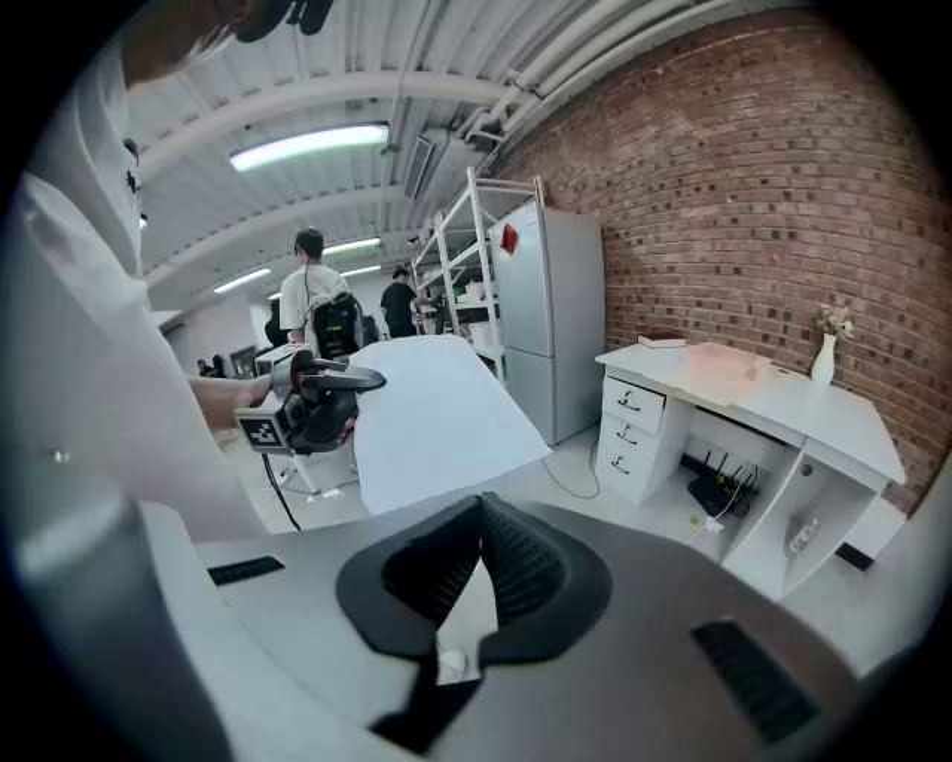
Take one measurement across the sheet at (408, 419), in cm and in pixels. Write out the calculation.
Real size ≈ 19.9 cm
Opposite edges: (353, 436), (506, 390)
Size in the image = √((506 − 353)² + (436 − 390)²) = 160 px
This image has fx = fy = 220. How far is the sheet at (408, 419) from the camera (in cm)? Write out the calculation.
Distance = focal length × real size / size in the image = 220 × 19.9 / 160 = 27.4 cm
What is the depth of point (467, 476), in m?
0.219
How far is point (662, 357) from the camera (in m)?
0.886
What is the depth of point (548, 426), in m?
1.547
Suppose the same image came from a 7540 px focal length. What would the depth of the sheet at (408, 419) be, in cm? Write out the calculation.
Distance = focal length × real size / size in the image = 7540 × 19.9 / 160 = 937.8 cm
